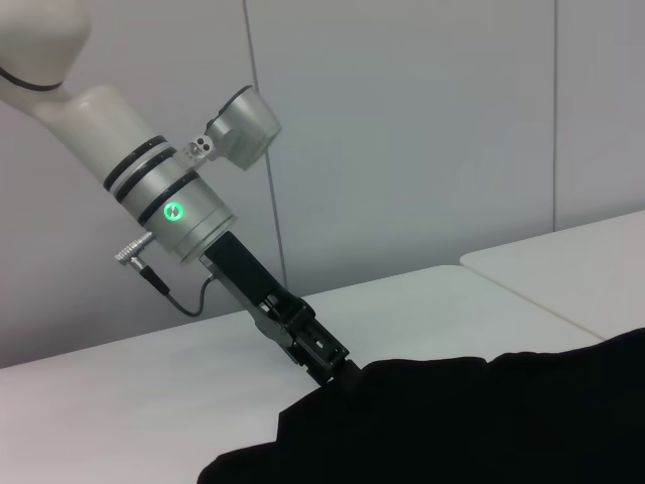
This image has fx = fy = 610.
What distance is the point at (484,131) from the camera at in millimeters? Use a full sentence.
Along the camera's viewing axis, the point at (484,131) is 814 mm out.

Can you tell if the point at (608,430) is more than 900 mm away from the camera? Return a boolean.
false

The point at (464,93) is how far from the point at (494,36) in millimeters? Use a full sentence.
The vector from the point at (494,36) to the point at (464,93) has a length of 77 mm.

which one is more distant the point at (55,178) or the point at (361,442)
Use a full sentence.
Given the point at (55,178) and the point at (361,442), the farther one from the lens is the point at (55,178).

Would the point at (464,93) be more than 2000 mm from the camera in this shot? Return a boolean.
false

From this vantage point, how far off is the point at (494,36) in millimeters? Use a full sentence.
The point at (494,36) appears at a camera distance of 778 mm.

